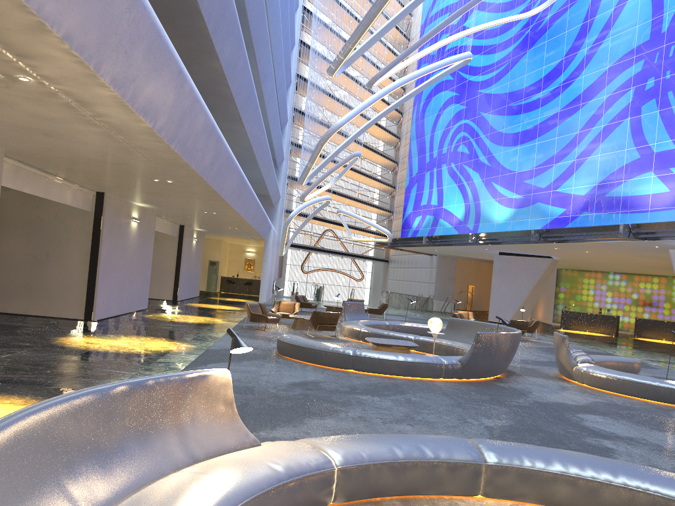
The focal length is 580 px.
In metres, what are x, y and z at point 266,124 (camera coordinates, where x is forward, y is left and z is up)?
(29.96, 3.63, 7.60)

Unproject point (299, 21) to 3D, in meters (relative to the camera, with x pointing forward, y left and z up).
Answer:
(41.63, 2.70, 17.93)

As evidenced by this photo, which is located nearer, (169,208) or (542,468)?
(542,468)

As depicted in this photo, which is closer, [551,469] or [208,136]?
[551,469]

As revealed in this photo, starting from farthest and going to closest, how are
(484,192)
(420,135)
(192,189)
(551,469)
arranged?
(420,135), (484,192), (192,189), (551,469)

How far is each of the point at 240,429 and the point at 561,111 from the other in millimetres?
27189

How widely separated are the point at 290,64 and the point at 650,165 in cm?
2147

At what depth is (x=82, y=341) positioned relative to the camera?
1183cm

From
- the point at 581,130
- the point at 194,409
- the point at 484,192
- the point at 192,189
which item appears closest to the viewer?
the point at 194,409

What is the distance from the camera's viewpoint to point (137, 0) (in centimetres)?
536

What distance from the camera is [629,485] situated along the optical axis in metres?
4.66

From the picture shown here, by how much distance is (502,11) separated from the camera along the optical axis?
32.9 m

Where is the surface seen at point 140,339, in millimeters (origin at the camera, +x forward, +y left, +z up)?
(12899, 4359, -1473)

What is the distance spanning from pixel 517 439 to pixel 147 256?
15.9m

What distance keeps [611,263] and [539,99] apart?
10.2 m

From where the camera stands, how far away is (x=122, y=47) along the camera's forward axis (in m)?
5.57

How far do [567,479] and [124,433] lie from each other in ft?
11.5

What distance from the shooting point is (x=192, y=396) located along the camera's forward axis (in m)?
4.29

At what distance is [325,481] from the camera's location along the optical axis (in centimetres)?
436

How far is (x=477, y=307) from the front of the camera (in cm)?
5042

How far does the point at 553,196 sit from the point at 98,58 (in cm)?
2561

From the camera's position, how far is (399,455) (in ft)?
15.8

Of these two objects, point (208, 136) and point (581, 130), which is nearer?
point (208, 136)
